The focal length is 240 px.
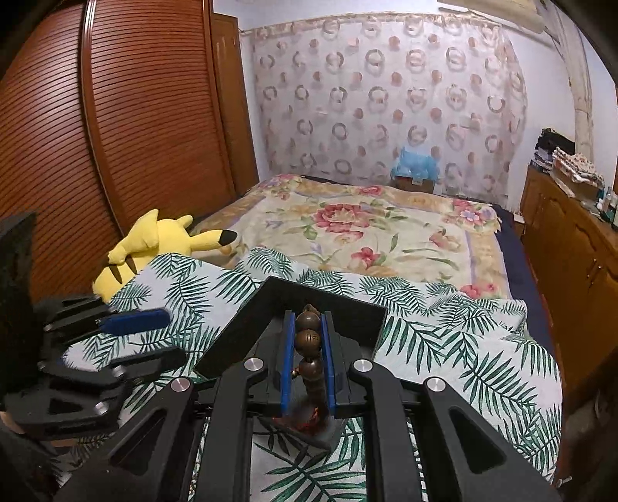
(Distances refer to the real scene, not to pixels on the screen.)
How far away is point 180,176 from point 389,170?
1558 millimetres

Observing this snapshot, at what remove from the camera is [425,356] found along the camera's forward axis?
21.1 centimetres

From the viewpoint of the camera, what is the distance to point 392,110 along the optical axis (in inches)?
58.40

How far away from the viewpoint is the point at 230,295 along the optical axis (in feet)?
1.035

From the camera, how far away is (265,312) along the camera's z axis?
25.3cm

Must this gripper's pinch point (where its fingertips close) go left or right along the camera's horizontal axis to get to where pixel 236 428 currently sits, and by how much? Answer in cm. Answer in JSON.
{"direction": "left", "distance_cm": 2.0}

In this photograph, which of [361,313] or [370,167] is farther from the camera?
[370,167]

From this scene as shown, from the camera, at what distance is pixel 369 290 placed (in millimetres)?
657

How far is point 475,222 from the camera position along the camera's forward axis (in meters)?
0.925

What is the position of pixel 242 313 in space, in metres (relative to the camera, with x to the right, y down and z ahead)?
(-0.063, 0.051, 0.221)

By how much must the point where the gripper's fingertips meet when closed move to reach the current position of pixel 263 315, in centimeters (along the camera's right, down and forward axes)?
(-5.0, 2.3, 12.2)

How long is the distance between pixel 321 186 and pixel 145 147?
962mm

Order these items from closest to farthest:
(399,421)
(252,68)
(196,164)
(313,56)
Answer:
(399,421) < (196,164) < (313,56) < (252,68)

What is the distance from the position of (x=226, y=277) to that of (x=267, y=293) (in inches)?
4.92

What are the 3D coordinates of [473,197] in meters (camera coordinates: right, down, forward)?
(1.326, -0.508, 1.521)

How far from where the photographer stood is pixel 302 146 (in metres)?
1.973

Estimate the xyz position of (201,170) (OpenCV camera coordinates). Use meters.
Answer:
(-0.549, -0.466, 1.085)

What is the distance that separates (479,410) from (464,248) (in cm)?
80.9

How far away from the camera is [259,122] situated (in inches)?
77.52

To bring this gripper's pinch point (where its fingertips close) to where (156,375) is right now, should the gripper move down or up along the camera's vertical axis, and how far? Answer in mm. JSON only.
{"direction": "down", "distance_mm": 34}

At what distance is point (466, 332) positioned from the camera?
22.1 centimetres

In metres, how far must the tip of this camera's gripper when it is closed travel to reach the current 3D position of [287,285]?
0.116

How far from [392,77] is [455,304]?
1723 mm

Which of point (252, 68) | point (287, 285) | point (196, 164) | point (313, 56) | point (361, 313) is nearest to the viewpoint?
point (361, 313)

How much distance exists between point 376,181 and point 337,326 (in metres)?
1.893

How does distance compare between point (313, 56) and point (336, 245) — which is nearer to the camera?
point (336, 245)

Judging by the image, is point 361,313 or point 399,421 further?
point 361,313
